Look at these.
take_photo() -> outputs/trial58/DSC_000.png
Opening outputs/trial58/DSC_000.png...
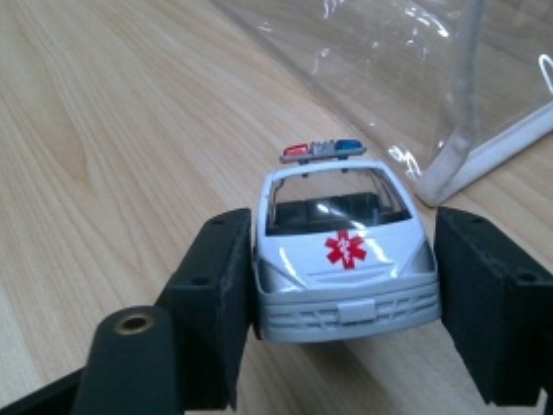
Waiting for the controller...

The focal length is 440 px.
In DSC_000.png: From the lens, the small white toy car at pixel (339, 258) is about 8 cm away.
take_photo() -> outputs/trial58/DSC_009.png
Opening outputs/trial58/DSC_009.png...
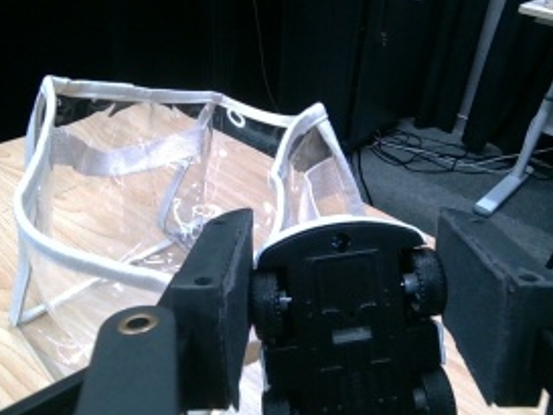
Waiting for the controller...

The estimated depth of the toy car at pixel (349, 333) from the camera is 9 cm.
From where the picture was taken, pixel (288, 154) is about 24 cm away.
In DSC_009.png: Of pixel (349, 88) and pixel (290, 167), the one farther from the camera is pixel (349, 88).
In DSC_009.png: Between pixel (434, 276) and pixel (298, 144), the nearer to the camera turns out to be pixel (434, 276).
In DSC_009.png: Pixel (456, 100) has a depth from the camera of 207 cm.
